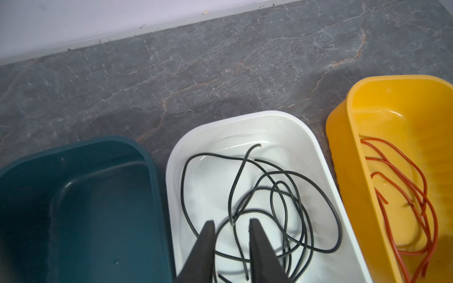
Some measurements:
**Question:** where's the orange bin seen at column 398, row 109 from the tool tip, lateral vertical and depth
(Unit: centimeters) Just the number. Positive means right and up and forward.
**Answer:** +26.9, +1.5, +17.8

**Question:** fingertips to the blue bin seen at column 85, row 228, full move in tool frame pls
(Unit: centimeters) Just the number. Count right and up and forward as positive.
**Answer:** -17.5, -9.2, +7.0

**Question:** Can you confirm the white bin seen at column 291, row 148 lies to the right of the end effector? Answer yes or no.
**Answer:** yes

